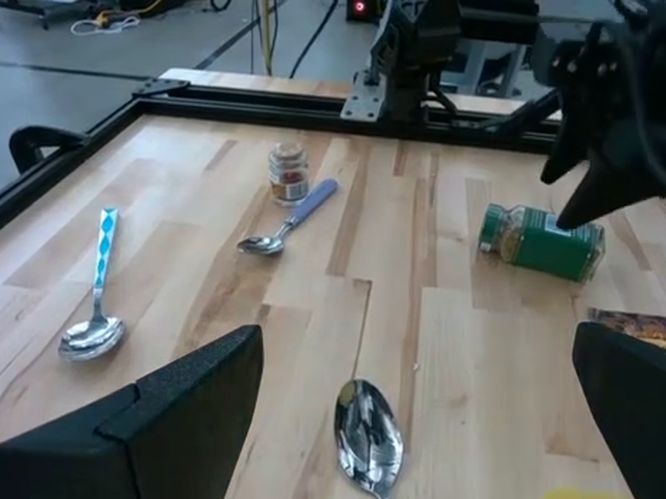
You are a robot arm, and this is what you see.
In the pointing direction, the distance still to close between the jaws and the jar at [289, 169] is 0.379 meters.
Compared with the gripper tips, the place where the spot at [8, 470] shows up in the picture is lower.
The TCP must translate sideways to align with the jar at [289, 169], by 0.101 meters left.
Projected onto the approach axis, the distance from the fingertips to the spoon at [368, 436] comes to 0.129 meters.
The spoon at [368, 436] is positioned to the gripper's left.
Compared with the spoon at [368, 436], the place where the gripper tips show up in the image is higher.
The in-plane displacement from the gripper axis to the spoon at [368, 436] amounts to 0.016 meters left and 0.138 meters down.
